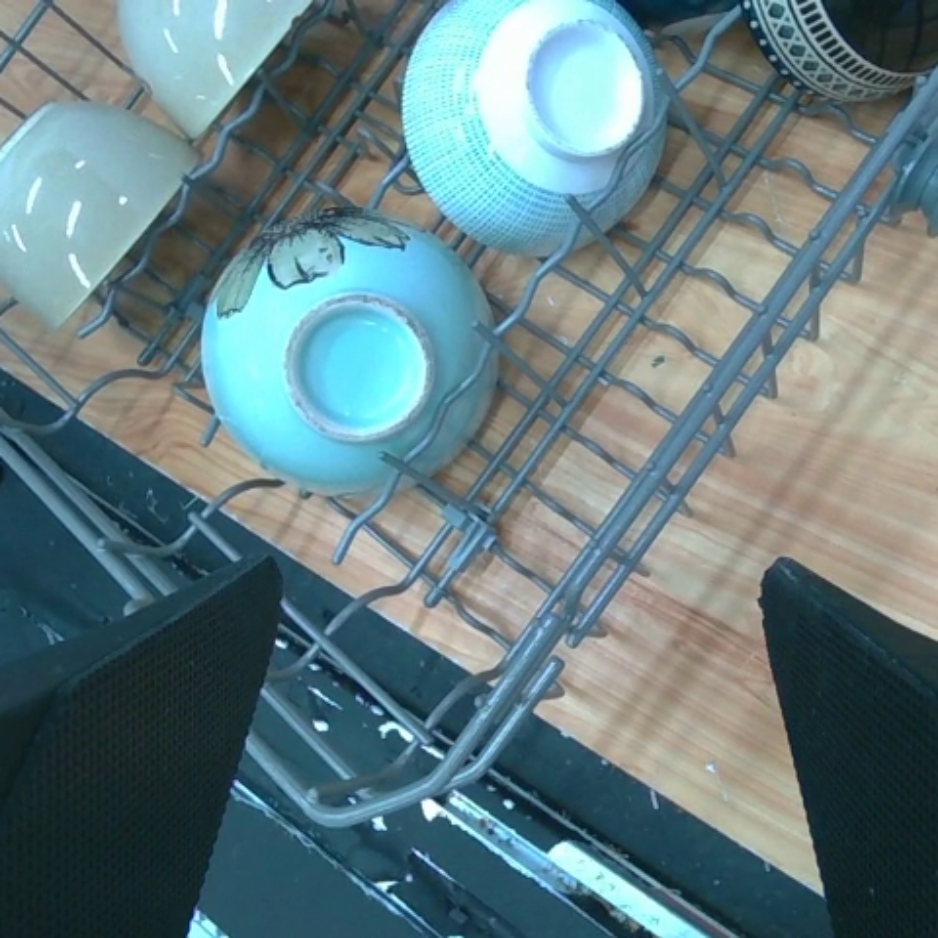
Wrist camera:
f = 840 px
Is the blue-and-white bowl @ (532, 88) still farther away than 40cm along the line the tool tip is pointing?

no

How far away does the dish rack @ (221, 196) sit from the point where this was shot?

approx. 44.8cm

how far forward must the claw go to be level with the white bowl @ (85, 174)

approx. 25.6cm

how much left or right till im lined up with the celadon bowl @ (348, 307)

left 6.5cm

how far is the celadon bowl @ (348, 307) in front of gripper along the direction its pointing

approx. 14.8cm

